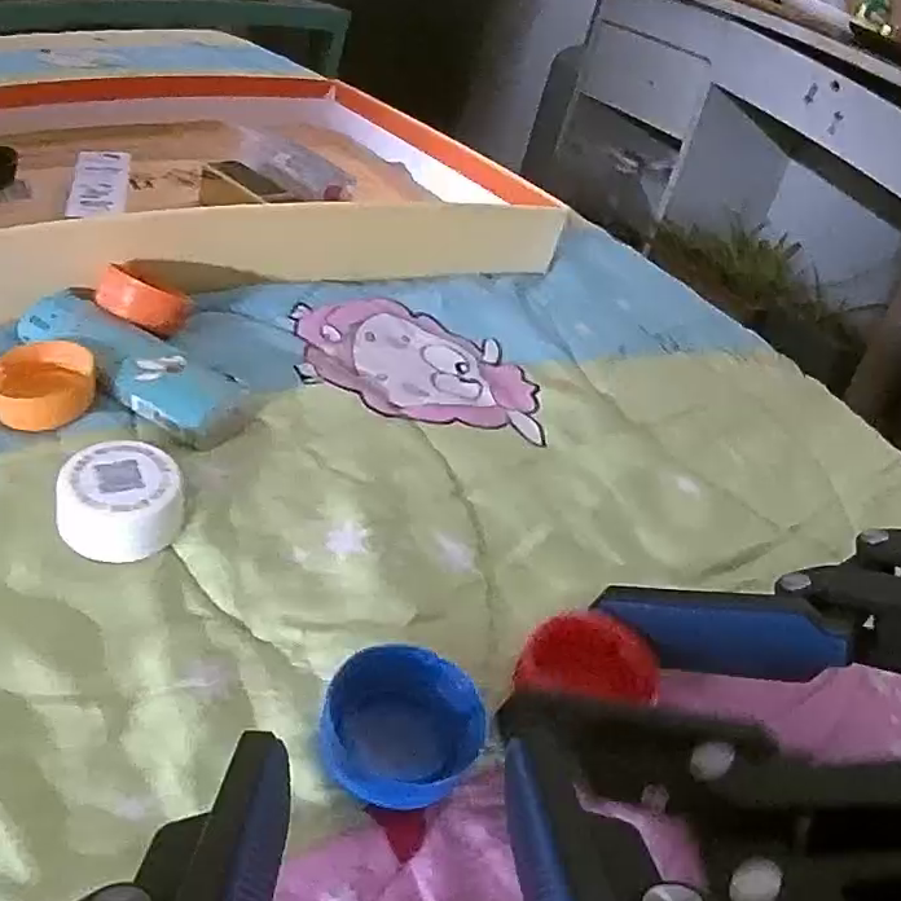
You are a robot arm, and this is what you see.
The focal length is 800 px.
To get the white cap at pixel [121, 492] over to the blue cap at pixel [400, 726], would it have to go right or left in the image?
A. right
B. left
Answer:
A. right
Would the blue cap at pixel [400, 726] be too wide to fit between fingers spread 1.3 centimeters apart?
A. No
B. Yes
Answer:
B. Yes
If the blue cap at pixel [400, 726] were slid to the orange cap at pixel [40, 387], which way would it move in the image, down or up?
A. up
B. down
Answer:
A. up
